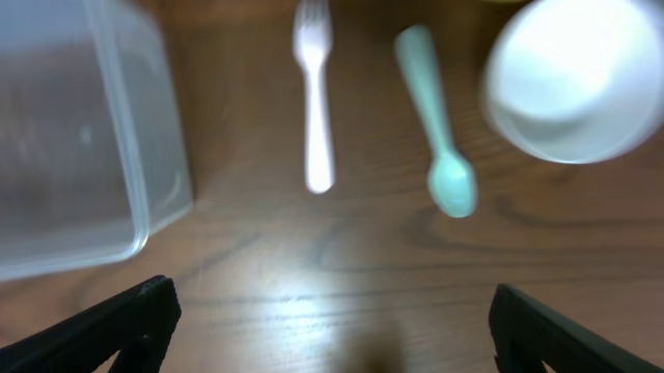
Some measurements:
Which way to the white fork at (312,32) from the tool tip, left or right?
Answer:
left
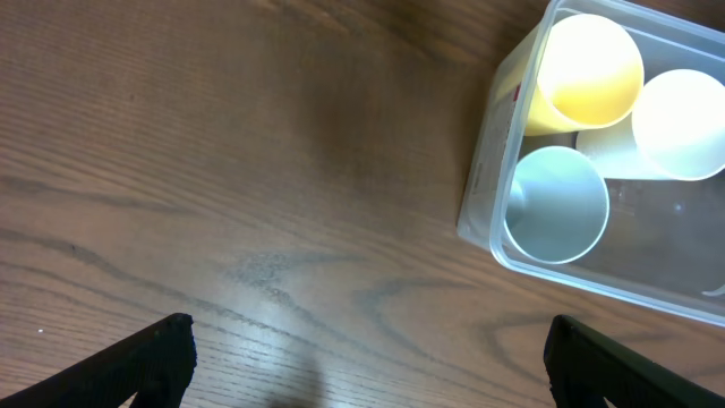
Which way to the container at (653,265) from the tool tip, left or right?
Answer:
right
